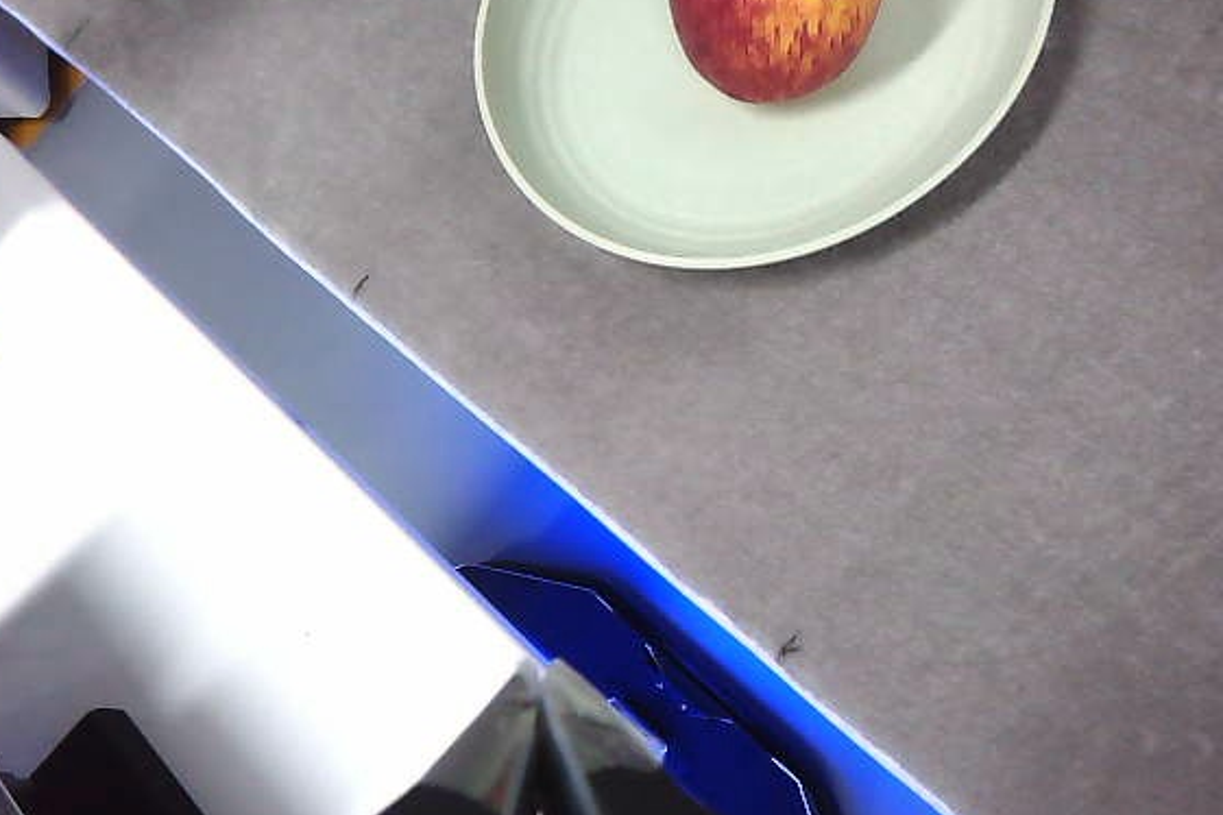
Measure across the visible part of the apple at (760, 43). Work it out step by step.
Actual span ≈ 6.0 cm
Edges: (681, 43), (864, 43)
Apparent span = 864 − 681 = 183 px
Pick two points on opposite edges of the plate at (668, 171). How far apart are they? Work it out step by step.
Actual span ≈ 17.4 cm
Edges: (485, 126), (995, 126)
Apparent span = 995 − 485 = 510 px
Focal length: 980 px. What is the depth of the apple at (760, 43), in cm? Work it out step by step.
Depth = focal length × actual span / apparent span = 980 × 6.0 / 183 = 32.1 cm
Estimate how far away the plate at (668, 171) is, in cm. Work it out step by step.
Depth = focal length × actual span / apparent span = 980 × 17.4 / 510 = 33.4 cm
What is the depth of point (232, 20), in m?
0.446
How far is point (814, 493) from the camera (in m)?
0.325
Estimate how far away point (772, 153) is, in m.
0.352
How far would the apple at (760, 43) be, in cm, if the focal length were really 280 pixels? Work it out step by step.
Depth = focal length × actual span / apparent span = 280 × 6.0 / 183 = 9.2 cm
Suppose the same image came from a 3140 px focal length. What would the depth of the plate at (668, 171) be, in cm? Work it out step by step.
Depth = focal length × actual span / apparent span = 3140 × 17.4 / 510 = 107.1 cm
